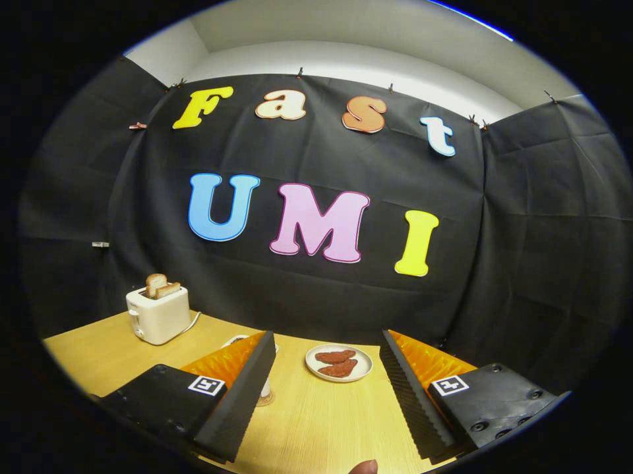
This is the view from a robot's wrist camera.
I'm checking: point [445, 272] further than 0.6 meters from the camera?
Yep

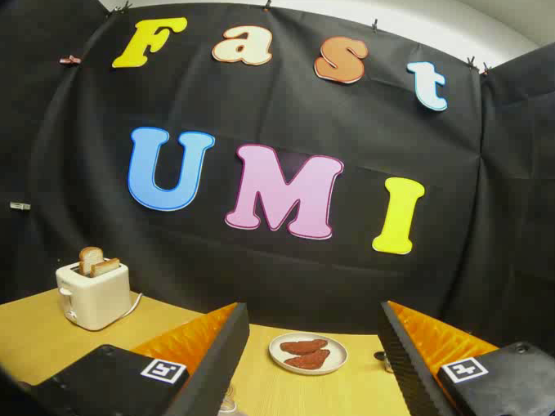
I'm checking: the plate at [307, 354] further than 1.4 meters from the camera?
Nope

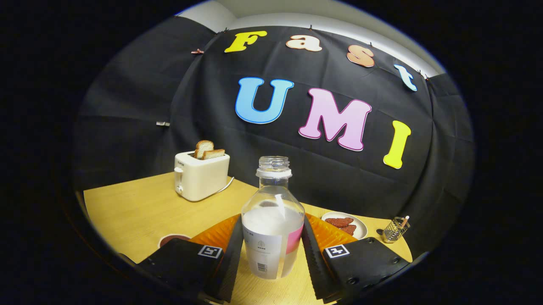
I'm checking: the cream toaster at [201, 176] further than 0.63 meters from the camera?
Nope

